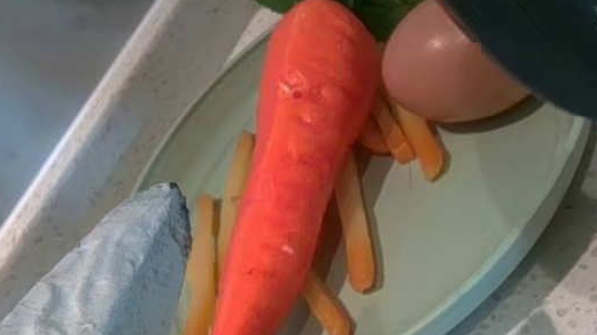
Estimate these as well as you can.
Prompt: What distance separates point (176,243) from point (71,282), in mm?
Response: 21 millimetres

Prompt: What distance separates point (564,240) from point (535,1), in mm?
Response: 151 millimetres

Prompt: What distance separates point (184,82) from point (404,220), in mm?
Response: 203 millimetres

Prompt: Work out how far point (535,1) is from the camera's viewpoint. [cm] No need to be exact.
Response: 7 centimetres

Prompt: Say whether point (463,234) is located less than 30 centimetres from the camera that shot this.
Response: yes

